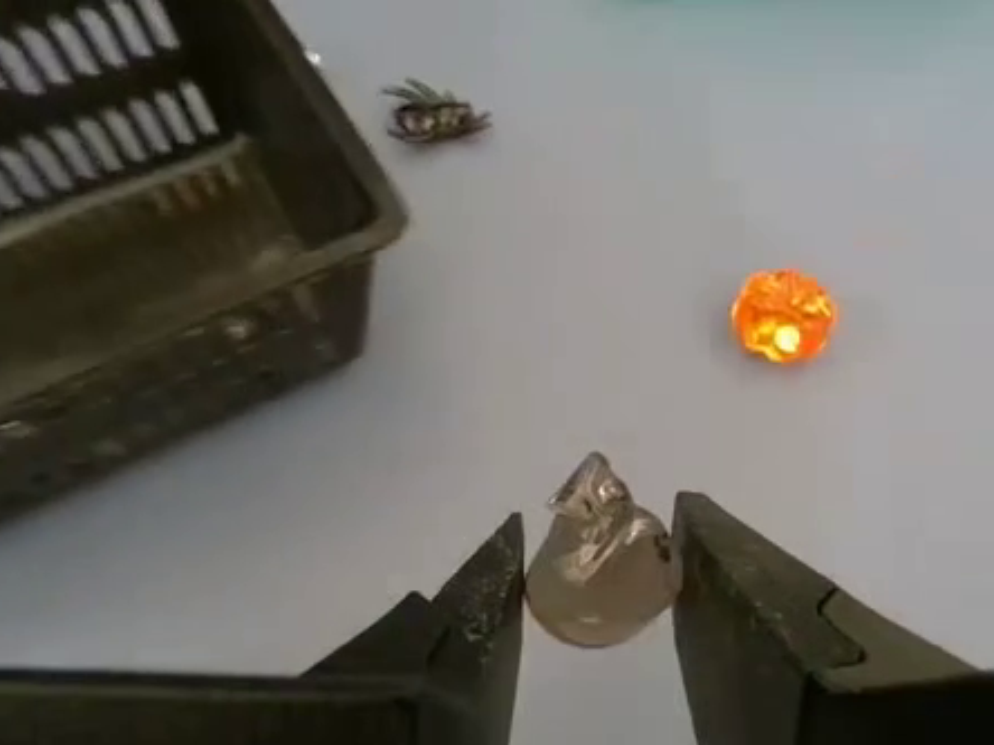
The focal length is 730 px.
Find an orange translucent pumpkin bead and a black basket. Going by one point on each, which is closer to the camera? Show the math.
Orange translucent pumpkin bead: at (786, 312), depth ≈ 17.2 cm
Black basket: at (88, 209), depth ≈ 19.7 cm
Compare the depths: 17.2 < 19.7
Answer: orange translucent pumpkin bead
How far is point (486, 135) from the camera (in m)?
0.214
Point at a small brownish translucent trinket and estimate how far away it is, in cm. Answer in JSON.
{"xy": [607, 569], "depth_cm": 8.5}
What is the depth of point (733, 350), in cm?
17.8
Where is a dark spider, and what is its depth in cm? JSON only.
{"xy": [433, 115], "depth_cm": 21.3}
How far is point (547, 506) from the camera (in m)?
0.159
